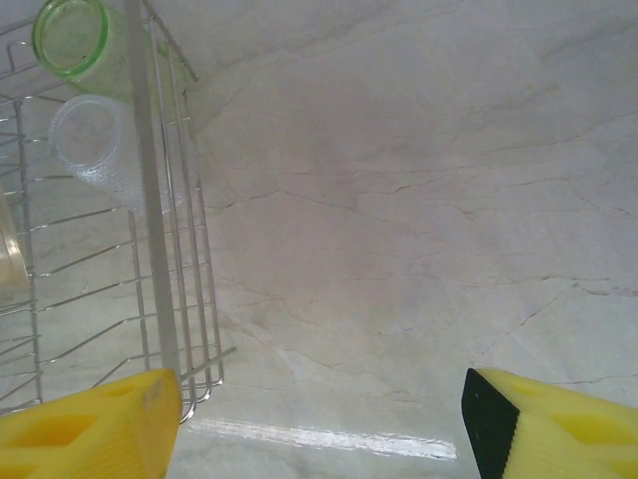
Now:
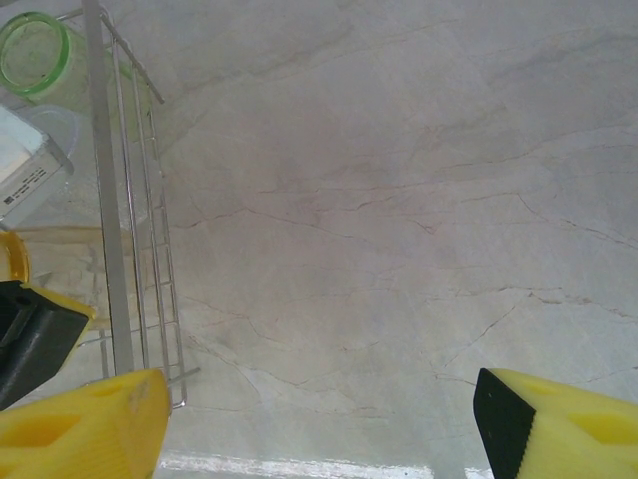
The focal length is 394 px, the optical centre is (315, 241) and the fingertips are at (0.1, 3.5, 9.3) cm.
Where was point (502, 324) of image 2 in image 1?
[543, 314]
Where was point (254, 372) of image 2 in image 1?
[288, 353]
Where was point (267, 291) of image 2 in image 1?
[302, 274]
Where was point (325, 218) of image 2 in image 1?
[362, 201]
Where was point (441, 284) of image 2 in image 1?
[480, 271]
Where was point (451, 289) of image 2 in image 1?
[491, 277]
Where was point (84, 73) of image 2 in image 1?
[124, 52]
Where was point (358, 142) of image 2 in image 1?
[397, 122]
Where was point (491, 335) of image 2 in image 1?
[531, 325]
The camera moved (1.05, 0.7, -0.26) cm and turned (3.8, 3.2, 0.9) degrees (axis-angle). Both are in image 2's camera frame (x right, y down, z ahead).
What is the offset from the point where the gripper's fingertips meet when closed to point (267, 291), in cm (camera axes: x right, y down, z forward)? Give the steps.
In image 1: (302, 274)
Lens distortion: small
With the camera's turn undone = (302, 274) rotated by (-3.8, -3.2, -0.9) degrees = (280, 301)
Shift in x = 280 - 267 = 13 px
Pixels from centre = 280 - 315 = -35 px
Depth = (focal length · move right - pixels from centre · move ahead) / shift = (394 · 1.05 - (-35) · (-0.26)) / 13 = (413.7 - 9.1) / 13 = 404.6 / 13 = 31.1 cm
Right of the camera = (x - centre x) · depth / focal length = (267 - 315) · 31.1 / 394 = -3.8 cm
Down from the camera = (y - centre y) · depth / focal length = (291 - 241) · 31.1 / 394 = 3.9 cm
Offset = (right, down, depth) - fingertips = (-3.8, 3.9, 31.1) - (0.1, 3.5, 9.3) = (-3.9, 0.4, 21.8) cm
Would closing now pinch that exact spot? no
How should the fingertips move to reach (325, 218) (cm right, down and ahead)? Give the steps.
In image 1: (362, 201)
Lens distortion: small
With the camera's turn undone = (362, 201) rotated by (-3.8, -3.2, -0.9) degrees = (339, 227)
Shift in x = 339 - 325 = 14 px
Pixels from centre = 339 - 315 = 24 px
Depth = (focal length · move right - pixels from centre · move ahead) / shift = (394 · 1.05 - 24 · (-0.26)) / 14 = (413.7 - (-6.24)) / 14 = 419.94 / 14 = 30.0 cm
Right of the camera = (x - centre x) · depth / focal length = (325 - 315) · 30.0 / 394 = 0.8 cm
Down from the camera = (y - centre y) · depth / focal length = (218 - 241) · 30.0 / 394 = -1.8 cm
Offset = (right, down, depth) - fingertips = (0.8, -1.8, 30.0) - (0.1, 3.5, 9.3) = (0.7, -5.3, 20.7) cm
Would closing now pinch that exact spot? no
